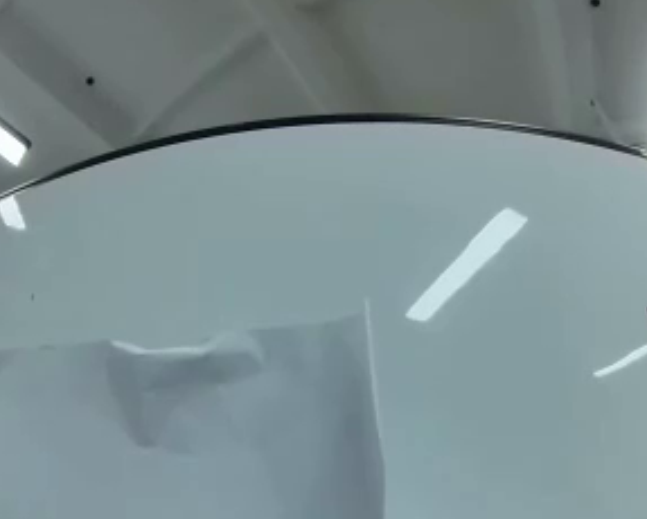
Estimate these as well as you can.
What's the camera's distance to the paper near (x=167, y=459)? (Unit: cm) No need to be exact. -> 19
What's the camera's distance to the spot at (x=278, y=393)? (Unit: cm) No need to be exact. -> 21
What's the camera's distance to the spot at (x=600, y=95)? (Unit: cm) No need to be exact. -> 211
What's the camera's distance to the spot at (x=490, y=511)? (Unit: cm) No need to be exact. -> 14
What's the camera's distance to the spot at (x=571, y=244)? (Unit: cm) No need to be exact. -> 28
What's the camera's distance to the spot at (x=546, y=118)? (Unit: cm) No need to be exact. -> 248
